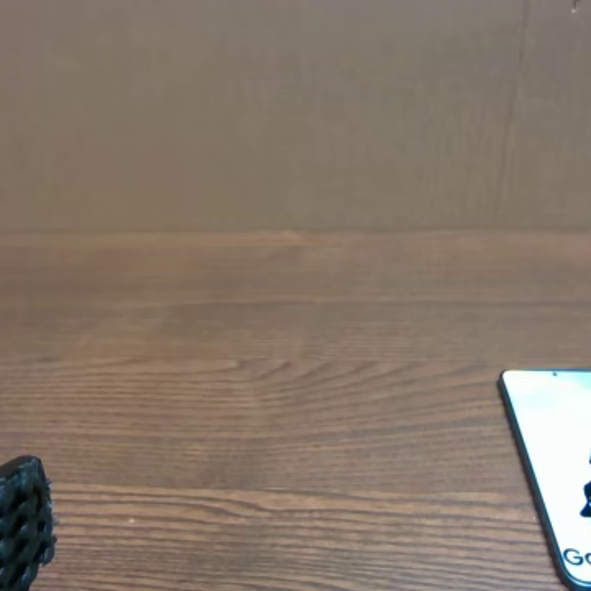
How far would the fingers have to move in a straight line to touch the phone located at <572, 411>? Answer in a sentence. The straight-line distance between the gripper tips and the phone located at <572, 411> is 29.6 centimeters.
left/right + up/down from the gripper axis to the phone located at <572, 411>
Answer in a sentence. It's 16.7 centimeters right and 14.1 centimeters down in the gripper's frame.
